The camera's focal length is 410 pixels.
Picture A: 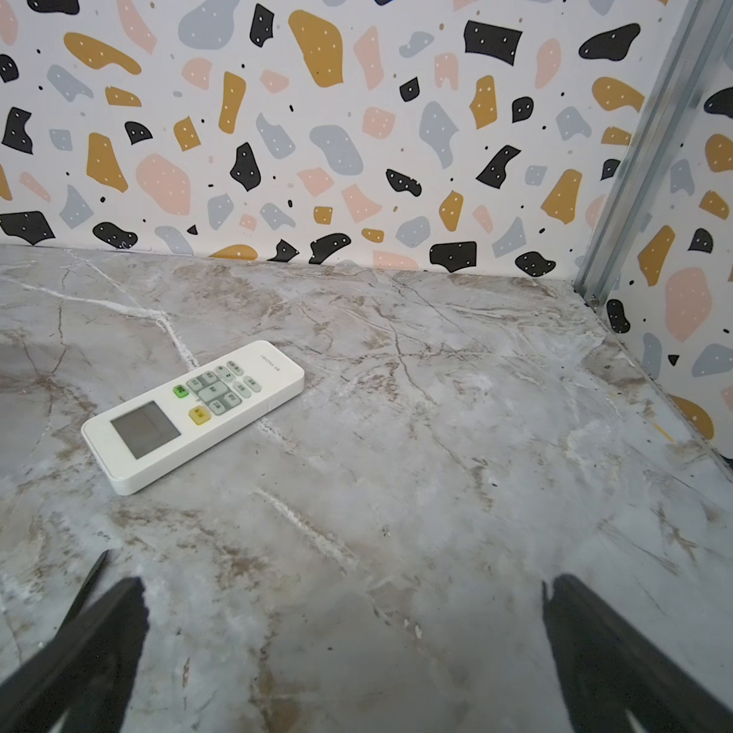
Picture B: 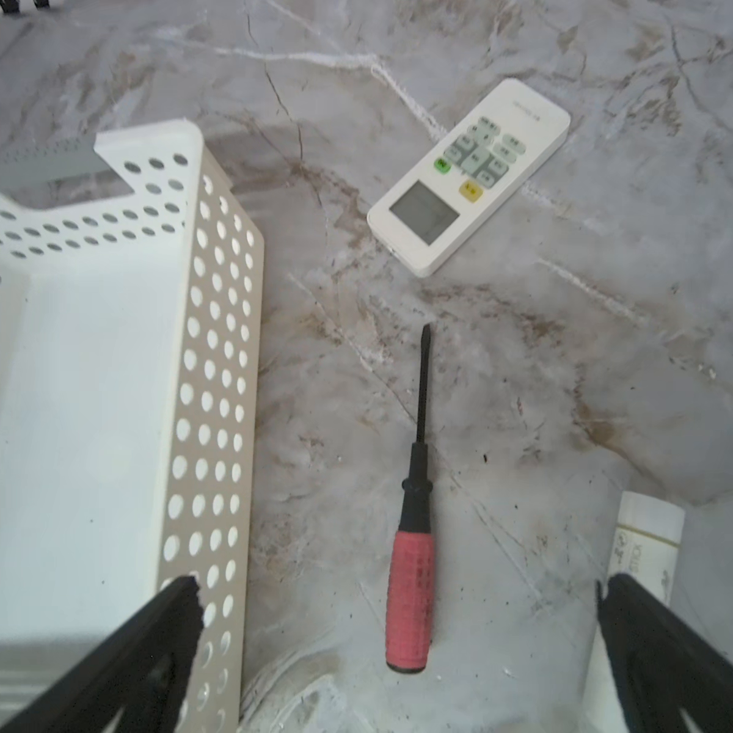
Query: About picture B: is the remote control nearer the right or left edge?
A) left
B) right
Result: B
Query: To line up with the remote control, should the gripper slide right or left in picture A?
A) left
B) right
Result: A
